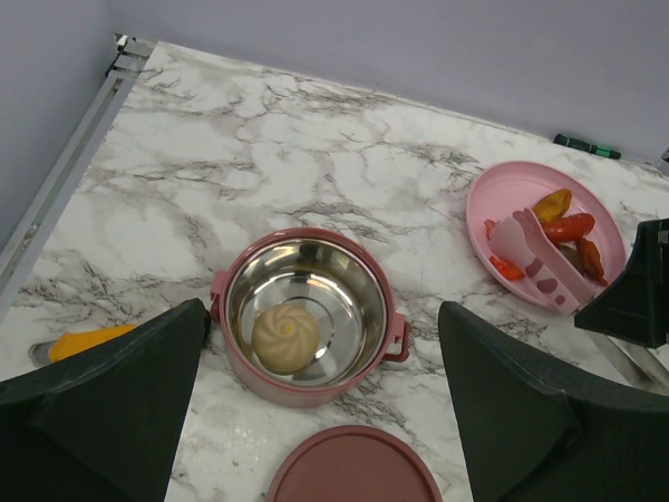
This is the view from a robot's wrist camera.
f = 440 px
Check whether the lunch box tier located at x=303, y=392 lies at a greater depth than the point at x=607, y=54. nope
Which is farther out, the point at x=468, y=438 or the point at x=393, y=483? I'd go with the point at x=393, y=483.
If you stretched a string from the lunch box tier located at x=303, y=392 straight to the point at x=569, y=69, how long would it be? My estimate is 19.7 in.
i need the depth for the cream ball located at x=285, y=338 It's 14.4 in away.
the camera and the point at x=97, y=386 more than 6 in apart? nope
How far is the point at x=393, y=483 located from the cream ball located at x=285, y=338? It's about 5.9 in.
How do the point at x=186, y=235 and the point at x=569, y=69 compare, which is closer to the camera? The point at x=186, y=235 is nearer.
depth from camera for the point at x=649, y=223 Somewhere near 13.0 in.
